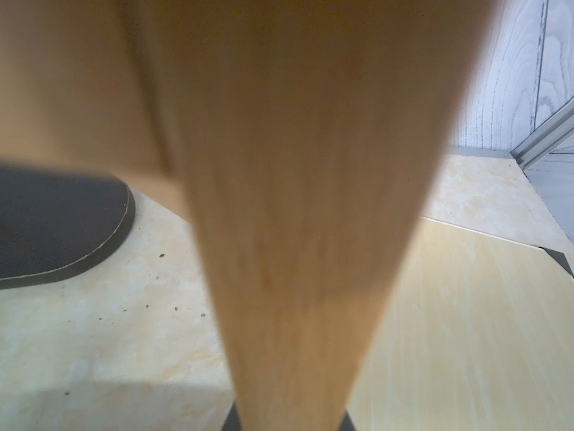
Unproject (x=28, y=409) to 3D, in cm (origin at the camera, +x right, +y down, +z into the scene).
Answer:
(-16.9, 11.8, 15.2)

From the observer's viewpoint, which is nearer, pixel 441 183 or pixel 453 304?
pixel 453 304

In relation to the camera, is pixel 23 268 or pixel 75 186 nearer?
pixel 23 268

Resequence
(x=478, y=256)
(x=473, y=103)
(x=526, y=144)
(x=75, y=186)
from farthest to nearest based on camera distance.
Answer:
(x=526, y=144)
(x=473, y=103)
(x=478, y=256)
(x=75, y=186)

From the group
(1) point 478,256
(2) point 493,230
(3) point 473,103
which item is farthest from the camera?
(3) point 473,103

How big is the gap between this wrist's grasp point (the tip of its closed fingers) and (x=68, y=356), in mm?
181

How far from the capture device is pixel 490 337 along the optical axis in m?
0.227

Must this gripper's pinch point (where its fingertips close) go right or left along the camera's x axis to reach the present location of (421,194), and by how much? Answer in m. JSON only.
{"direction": "right", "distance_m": 0.024}

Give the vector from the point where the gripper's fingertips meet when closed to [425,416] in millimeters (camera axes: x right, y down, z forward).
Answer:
(109, 93, 89)

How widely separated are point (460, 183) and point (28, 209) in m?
0.478

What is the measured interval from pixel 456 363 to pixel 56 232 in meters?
0.357

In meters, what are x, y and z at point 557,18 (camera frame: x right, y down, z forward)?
(0.291, -0.197, 0.268)

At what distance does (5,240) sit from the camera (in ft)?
0.620

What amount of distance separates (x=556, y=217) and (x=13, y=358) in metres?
0.607

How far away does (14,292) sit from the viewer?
0.185 metres

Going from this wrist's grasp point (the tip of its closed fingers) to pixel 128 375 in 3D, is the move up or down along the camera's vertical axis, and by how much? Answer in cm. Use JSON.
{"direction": "down", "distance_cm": 5.2}

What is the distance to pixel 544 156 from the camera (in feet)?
1.273

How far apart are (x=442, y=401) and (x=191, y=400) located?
0.653 ft

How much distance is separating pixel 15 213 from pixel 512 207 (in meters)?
0.551

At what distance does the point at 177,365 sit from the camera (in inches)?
6.89

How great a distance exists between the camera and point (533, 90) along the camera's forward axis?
0.333 metres

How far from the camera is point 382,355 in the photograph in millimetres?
200

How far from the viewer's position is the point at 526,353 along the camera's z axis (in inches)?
8.92

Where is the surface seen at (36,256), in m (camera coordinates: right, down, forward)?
(-0.194, 0.030, 0.186)

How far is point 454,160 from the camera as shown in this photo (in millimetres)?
360

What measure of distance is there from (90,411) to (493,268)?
0.394m

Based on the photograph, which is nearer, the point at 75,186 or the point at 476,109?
the point at 75,186
